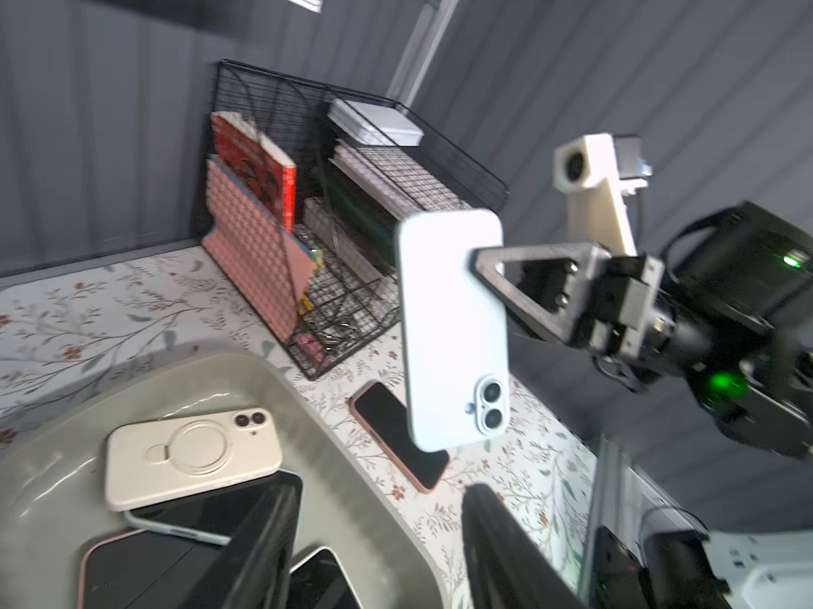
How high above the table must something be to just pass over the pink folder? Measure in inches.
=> Approx. 5.2 inches
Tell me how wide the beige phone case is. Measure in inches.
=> Approx. 2.9 inches
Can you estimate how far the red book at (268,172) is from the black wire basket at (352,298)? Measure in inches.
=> Approx. 10.6 inches
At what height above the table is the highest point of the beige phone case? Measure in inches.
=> Approx. 1.3 inches
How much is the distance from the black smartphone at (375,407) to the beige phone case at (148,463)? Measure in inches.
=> Approx. 10.7 inches
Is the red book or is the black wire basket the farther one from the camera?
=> The black wire basket
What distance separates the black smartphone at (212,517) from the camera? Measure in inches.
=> Approx. 12.3 inches
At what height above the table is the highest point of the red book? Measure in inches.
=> Approx. 8.1 inches
